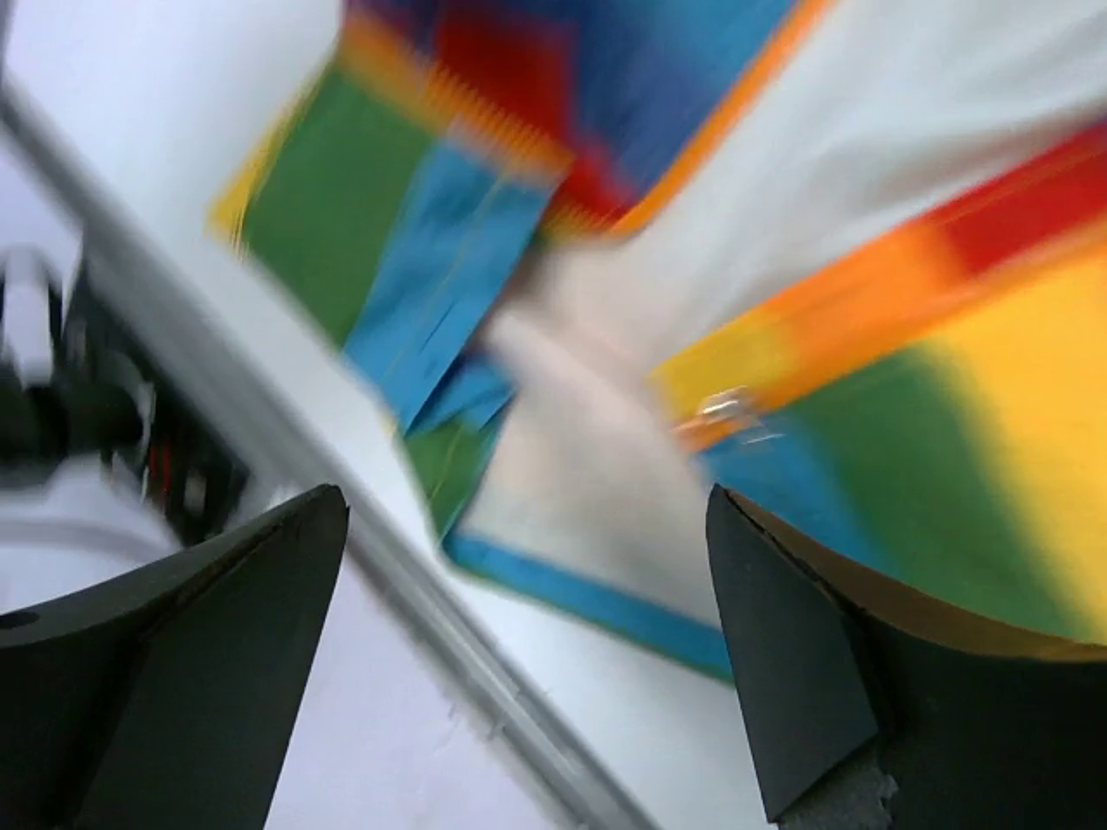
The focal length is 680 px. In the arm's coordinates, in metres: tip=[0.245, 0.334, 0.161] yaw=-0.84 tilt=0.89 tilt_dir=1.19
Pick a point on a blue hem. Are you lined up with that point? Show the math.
Blue hem: pixel (588, 597)
Going straight down, the gripper lands at: (706, 433)
Offset right in the image ~ -0.055 m
Offset up in the image ~ -0.079 m
Image right, in the arm's axes = (cos(yaw), sin(yaw)) = (cos(-0.84), sin(-0.84)) = (0.667, -0.745)
Image up, in the arm's axes = (-sin(yaw), cos(yaw)) = (0.745, 0.667)
Move = offset right * image right + offset up * image up = -0.055 * (0.667, -0.745) + (-0.079) * (0.745, 0.667) = (-0.096, -0.012) m
Target = tip + move = (0.245, 0.334) + (-0.096, -0.012) = (0.149, 0.322) m
Length of the move = sqrt((-0.096)**2 + (-0.012)**2) = 0.097 m
Lined up (within 0.02 m)? 0.097 >= 0.02, so no
